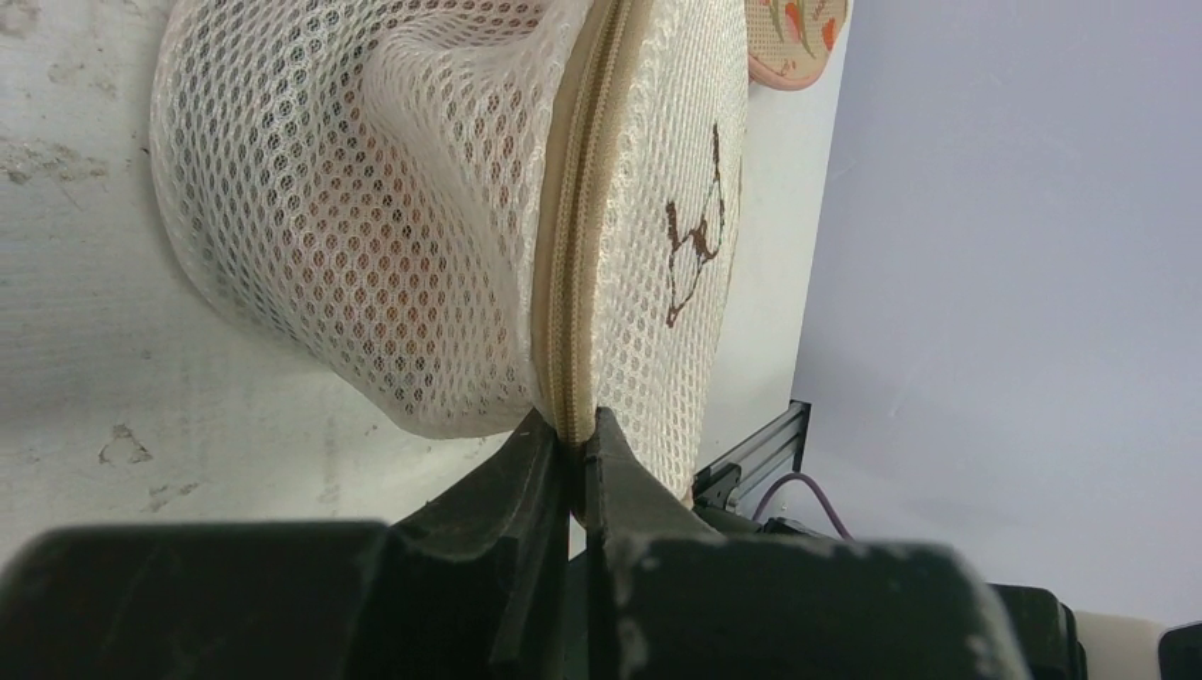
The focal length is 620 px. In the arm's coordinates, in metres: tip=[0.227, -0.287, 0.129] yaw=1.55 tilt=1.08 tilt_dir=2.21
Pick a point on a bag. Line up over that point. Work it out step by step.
Bag: pixel (448, 166)
Going straight down, the gripper lands at: (303, 335)
Gap right in the picture ≈ -0.017 m, ignoring height (the point only appears right of the landing spot because of the viewpoint)
Gap up in the picture ≈ 0.059 m
Picture right, in the arm's axes = (cos(yaw), sin(yaw)) = (cos(1.55), sin(1.55)) = (0.021, 1.000)
Picture up, in the arm's axes = (-sin(yaw), cos(yaw)) = (-1.000, 0.021)
Move = gap right · picture right + gap up · picture up = -0.017 · (0.021, 1.000) + 0.059 · (-1.000, 0.021) = (-0.059, -0.016) m
New position = tip + move = (0.227, -0.287) + (-0.059, -0.016) = (0.168, -0.303) m
Length of the move = √((-0.059)² + (-0.016)²) = 0.061 m
Already lined up (within 0.02 m)? 0.061 ≥ 0.02, so no
